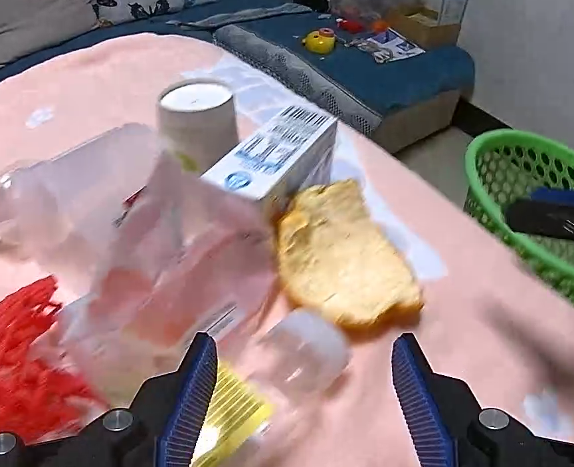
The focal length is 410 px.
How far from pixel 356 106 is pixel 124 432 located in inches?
46.78

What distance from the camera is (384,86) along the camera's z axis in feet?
3.928

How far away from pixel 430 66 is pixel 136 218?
1.440m

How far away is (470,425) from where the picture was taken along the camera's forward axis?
0.242 ft

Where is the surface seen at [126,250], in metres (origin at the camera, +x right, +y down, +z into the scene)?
(-0.068, 0.007, 0.163)

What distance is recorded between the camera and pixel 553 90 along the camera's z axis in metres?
1.284

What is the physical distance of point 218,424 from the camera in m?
0.146

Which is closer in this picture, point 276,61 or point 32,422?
point 32,422

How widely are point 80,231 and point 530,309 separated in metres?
0.295

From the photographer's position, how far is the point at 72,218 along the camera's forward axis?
0.190m

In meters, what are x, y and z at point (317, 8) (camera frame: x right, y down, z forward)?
(0.131, -1.009, 1.641)

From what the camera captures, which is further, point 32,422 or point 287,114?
point 287,114

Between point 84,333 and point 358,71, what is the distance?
126.3 centimetres

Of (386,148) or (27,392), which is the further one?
(386,148)

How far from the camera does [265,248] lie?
0.230m

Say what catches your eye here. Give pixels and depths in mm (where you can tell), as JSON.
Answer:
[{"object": "white-and-blue carton", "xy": [276, 158], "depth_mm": 247}, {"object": "white cup", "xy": [196, 118], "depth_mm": 250}, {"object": "clear bottle", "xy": [296, 359]}, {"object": "clear plastic bag", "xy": [170, 251]}]

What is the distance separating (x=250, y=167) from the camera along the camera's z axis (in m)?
0.240

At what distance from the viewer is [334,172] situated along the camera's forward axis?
0.347 metres
